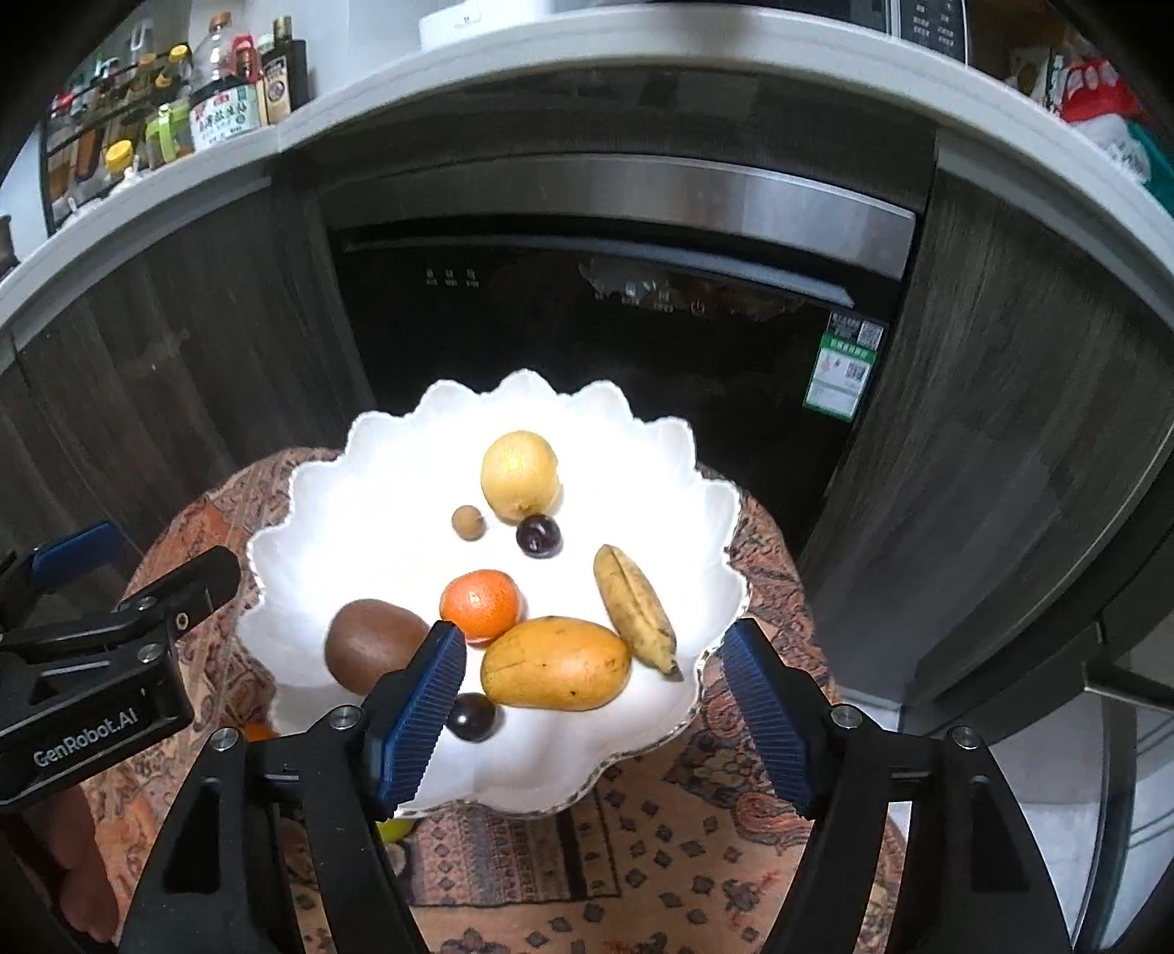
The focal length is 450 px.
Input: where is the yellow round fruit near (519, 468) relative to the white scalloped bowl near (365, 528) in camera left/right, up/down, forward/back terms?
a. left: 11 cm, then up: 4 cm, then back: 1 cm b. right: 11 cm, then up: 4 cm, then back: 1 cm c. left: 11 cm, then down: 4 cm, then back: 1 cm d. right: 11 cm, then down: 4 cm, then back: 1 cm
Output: b
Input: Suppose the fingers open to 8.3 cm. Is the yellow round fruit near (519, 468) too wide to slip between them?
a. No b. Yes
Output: a
